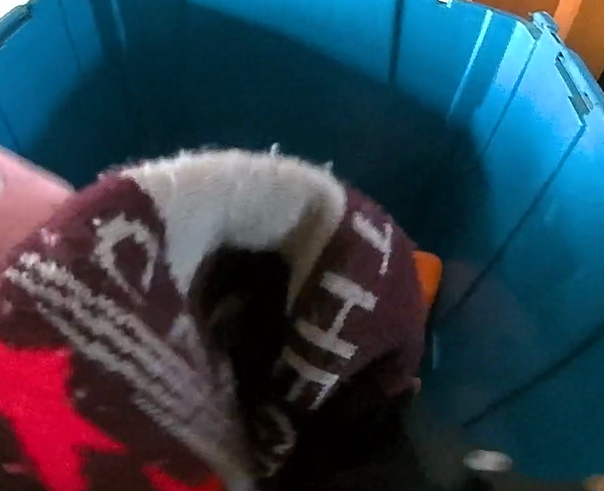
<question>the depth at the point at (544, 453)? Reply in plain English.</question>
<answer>Along the camera's viewing axis, the point at (544, 453) is 0.163 m out.</answer>
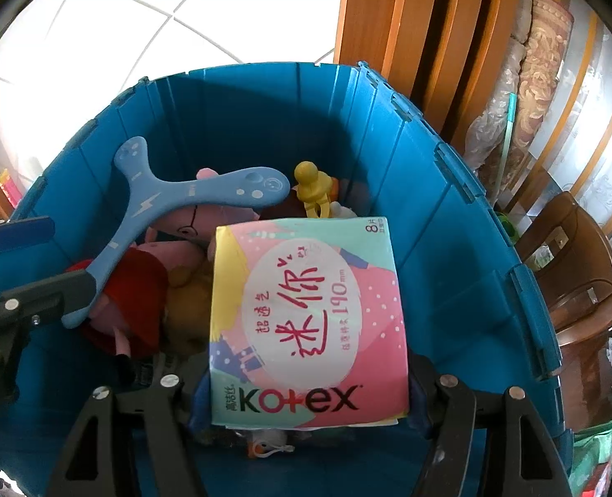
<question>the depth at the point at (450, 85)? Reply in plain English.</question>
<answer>Along the camera's viewing axis, the point at (450, 85) is 0.519 m out.</answer>
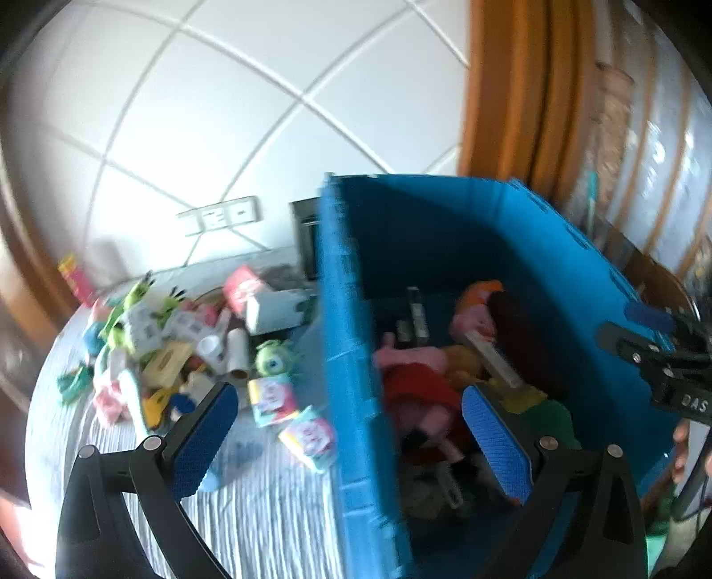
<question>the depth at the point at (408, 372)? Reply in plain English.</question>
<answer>Along the camera's viewing axis, the point at (408, 372) is 0.295 m out.</answer>
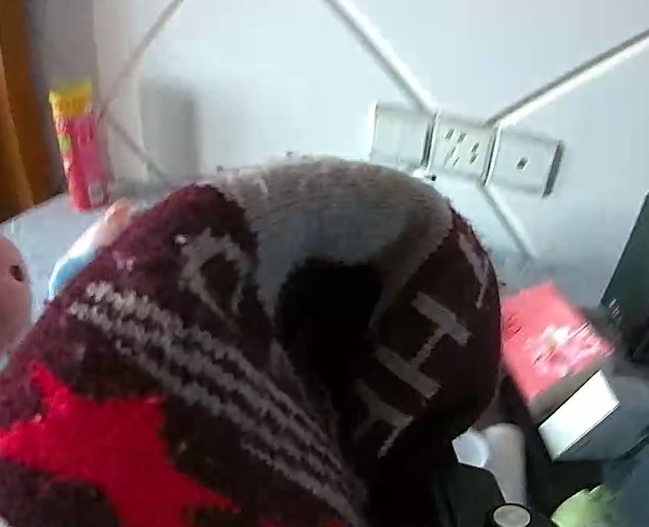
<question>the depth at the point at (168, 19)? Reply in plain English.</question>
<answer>Along the camera's viewing axis, the point at (168, 19) is 0.629 m out.</answer>
